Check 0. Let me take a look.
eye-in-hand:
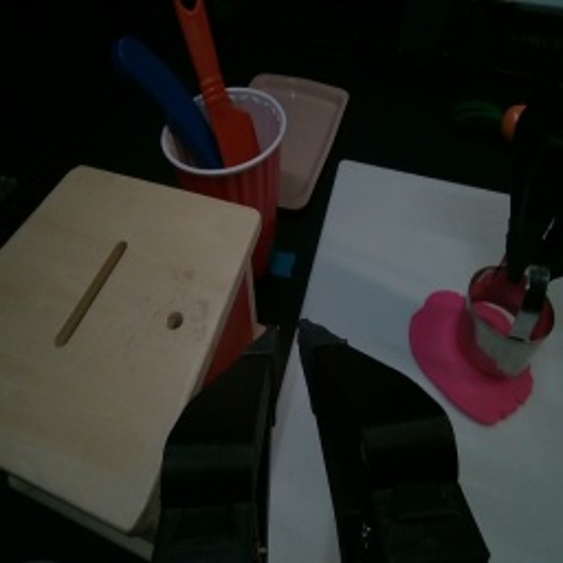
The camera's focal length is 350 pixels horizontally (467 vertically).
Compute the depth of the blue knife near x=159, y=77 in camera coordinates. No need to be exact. Close to 25 centimetres.
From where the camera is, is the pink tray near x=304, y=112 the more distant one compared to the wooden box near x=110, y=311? Yes
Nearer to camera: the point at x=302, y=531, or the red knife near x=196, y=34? The point at x=302, y=531, by the look of it.
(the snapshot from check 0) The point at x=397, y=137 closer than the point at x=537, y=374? No
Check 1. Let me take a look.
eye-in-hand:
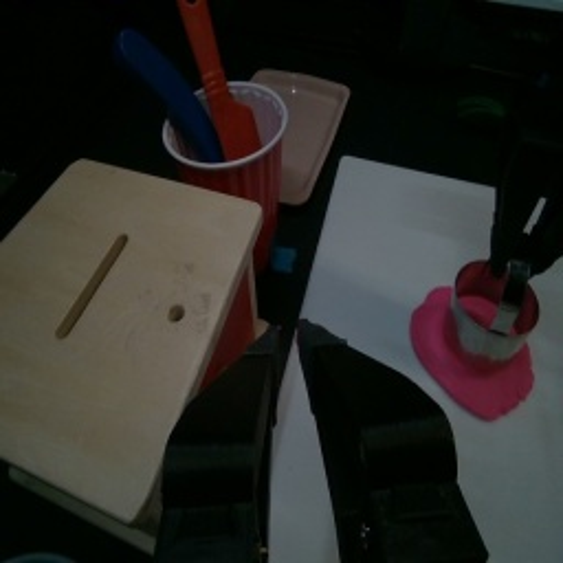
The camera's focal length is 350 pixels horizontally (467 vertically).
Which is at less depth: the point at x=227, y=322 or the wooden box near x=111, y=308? The wooden box near x=111, y=308 is in front.
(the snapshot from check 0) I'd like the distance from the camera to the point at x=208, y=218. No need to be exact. Its depth is about 21 centimetres.
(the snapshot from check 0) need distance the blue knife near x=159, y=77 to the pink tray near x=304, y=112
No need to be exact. Best guess: 26 centimetres.
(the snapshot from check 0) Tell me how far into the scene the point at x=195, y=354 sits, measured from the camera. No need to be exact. The camera is 16 centimetres from the point at x=195, y=354.
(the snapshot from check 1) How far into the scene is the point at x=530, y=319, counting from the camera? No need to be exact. 22 centimetres or so.
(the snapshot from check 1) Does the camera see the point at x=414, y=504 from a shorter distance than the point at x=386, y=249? Yes
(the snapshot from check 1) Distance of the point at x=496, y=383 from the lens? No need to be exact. Approximately 25 centimetres.
